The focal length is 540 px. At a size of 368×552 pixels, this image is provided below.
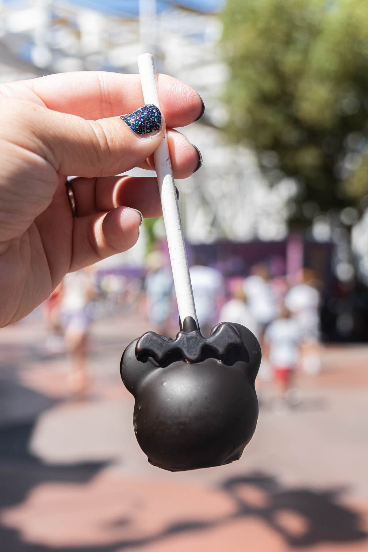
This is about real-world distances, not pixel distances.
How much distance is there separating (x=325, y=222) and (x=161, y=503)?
1126cm

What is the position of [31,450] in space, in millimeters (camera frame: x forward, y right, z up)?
(5027, -1427, -1640)

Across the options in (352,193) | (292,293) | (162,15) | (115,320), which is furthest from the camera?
(162,15)

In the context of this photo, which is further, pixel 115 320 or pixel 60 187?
pixel 115 320

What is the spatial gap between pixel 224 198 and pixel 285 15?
1174cm

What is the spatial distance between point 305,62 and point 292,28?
0.83 meters

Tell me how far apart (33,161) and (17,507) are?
3481 millimetres

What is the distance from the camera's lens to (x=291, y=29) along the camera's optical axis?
11547mm

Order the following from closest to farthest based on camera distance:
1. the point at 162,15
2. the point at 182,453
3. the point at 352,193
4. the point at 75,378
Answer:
the point at 182,453
the point at 75,378
the point at 352,193
the point at 162,15

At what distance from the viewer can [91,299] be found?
23.0 feet

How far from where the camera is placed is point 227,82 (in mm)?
12641

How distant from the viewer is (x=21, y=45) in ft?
52.2

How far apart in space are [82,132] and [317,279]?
11236 mm

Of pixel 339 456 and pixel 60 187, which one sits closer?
pixel 60 187

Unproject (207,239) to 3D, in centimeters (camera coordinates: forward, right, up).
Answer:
(1920, 85, 129)

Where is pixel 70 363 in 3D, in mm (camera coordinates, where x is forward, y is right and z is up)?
(9078, -1923, -1482)

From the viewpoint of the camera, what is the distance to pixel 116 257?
1277 inches

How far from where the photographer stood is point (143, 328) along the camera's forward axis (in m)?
14.5

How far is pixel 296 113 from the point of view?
38.7ft

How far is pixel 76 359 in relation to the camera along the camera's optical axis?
6.98 m

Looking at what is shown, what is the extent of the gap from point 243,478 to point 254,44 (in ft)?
32.2

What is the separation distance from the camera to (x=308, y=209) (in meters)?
13.1

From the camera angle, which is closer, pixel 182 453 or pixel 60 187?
pixel 182 453
